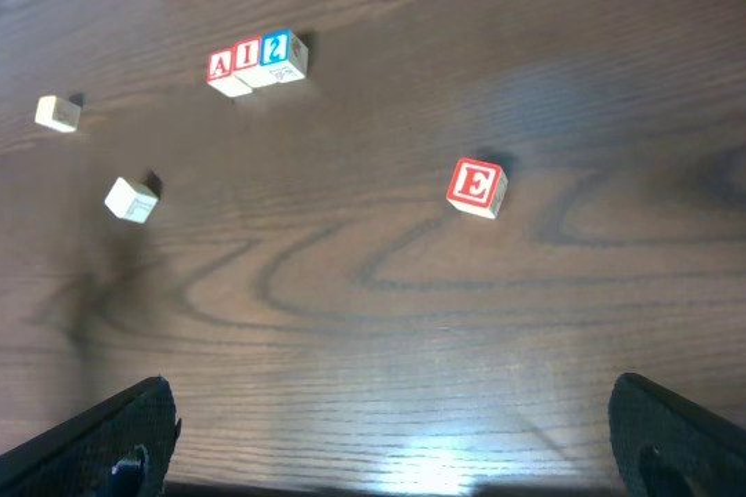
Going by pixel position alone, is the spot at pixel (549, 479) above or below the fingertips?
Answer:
below
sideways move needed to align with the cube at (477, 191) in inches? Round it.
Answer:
right by 2 inches
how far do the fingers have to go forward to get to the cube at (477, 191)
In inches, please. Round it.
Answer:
approx. 8 inches
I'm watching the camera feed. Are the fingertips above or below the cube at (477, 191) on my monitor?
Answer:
below
